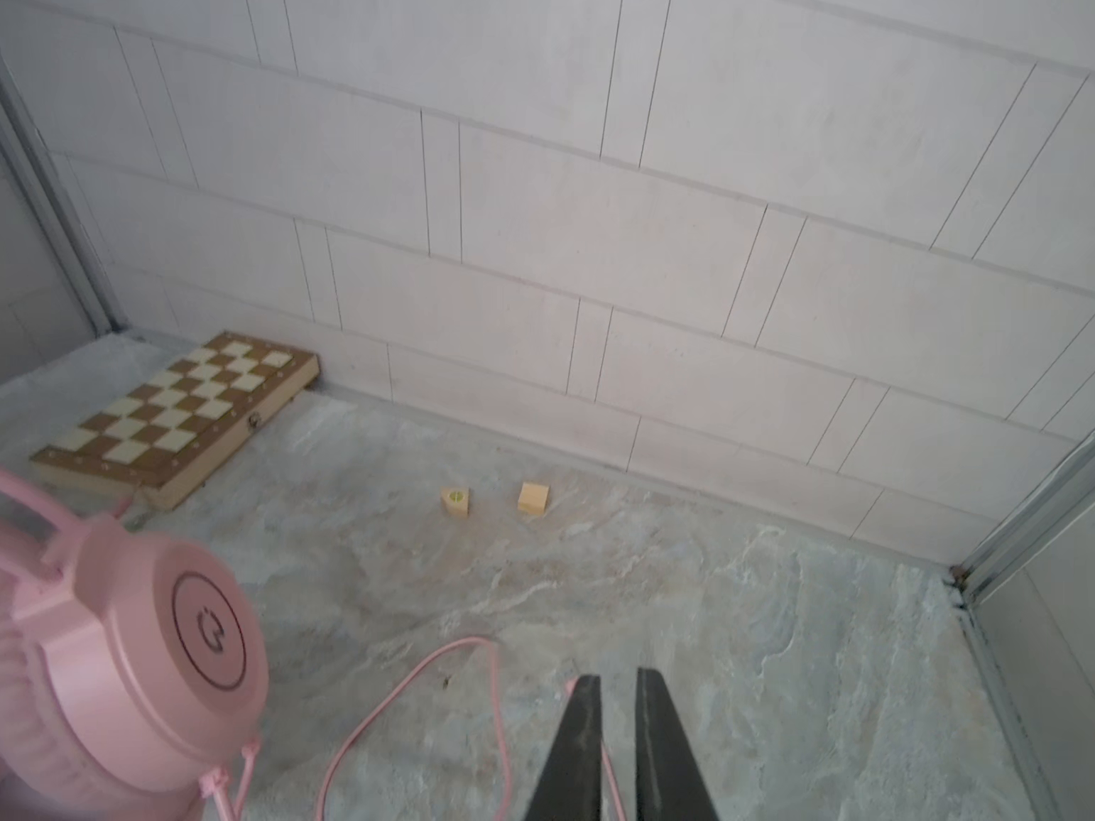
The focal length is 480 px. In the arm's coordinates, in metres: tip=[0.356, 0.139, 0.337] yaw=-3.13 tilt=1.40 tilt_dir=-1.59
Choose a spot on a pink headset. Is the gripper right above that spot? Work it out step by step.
Pink headset: pixel (204, 637)
Going straight down, the gripper lands: below the picture
Offset right in the picture ≈ -0.143 m
Offset up in the picture ≈ 0.060 m
Picture right, in the arm's axes = (cos(yaw), sin(yaw)) = (cos(-3.13), sin(-3.13)) = (-1.000, -0.012)
Picture up, in the arm's axes = (-sin(yaw), cos(yaw)) = (0.012, -1.000)
Move = offset right × picture right + offset up × picture up = -0.143 × (-1.000, -0.012) + 0.060 × (0.012, -1.000) = (0.144, -0.058) m
New position = tip + move = (0.356, 0.139) + (0.144, -0.058) = (0.500, 0.081) m
Length of the move = √(0.144² + (-0.058)²) = 0.155 m
Lined up (within 0.02 m)? 0.155 ≥ 0.02, so no
